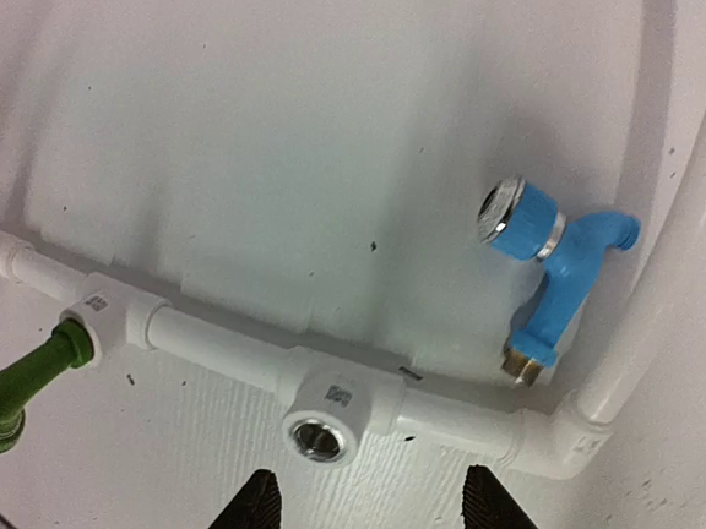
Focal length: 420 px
1. Reading the image from its right edge, does the faucet located at (521, 223) come later than the pipe located at (704, 202)?
Yes.
2. Which direction, right or left as seen in the image, should the pipe located at (704, 202) be nudged to get it farther from the faucet located at (521, 223)?
Right.
